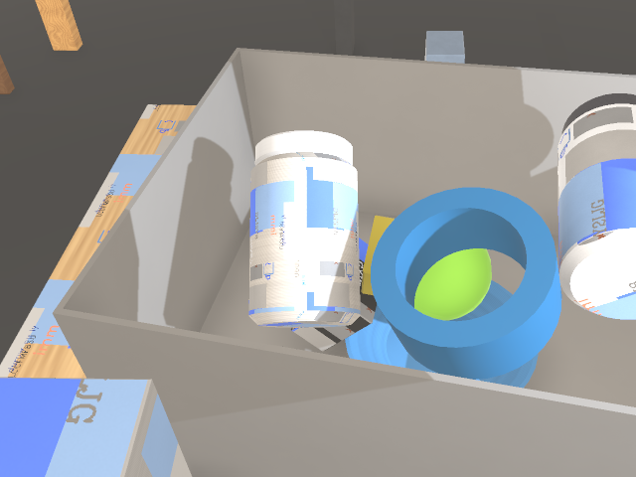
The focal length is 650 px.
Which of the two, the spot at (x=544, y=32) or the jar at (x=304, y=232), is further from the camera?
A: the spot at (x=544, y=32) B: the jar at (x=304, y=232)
A
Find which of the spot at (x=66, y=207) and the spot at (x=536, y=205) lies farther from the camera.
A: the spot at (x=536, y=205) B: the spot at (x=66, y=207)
B
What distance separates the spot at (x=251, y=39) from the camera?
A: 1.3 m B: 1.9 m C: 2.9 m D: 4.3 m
C
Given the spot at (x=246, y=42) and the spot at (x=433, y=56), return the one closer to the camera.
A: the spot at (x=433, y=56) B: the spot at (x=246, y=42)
A
